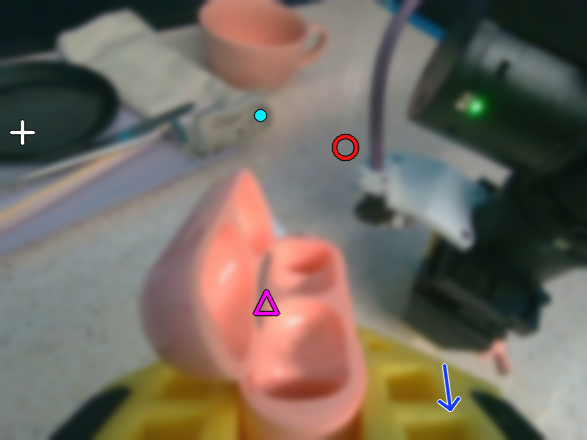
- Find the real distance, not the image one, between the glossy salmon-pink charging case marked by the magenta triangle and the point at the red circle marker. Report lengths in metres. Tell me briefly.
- The distance is about 0.344 metres.
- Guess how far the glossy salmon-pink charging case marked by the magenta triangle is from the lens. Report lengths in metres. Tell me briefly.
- About 0.074 metres from the camera.
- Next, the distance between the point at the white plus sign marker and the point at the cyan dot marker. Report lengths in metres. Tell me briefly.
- Close to 0.216 metres.
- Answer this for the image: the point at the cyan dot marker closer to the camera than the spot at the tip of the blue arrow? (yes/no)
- No
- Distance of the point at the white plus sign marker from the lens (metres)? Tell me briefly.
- Approximately 0.319 metres.
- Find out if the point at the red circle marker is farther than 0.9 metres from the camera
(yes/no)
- No
